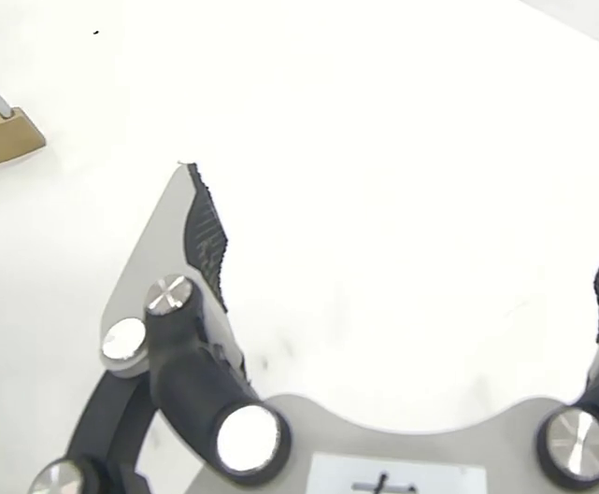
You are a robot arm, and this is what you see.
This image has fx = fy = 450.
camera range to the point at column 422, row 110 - 31.8 cm.
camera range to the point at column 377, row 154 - 30.3 cm.
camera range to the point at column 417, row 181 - 29.4 cm.
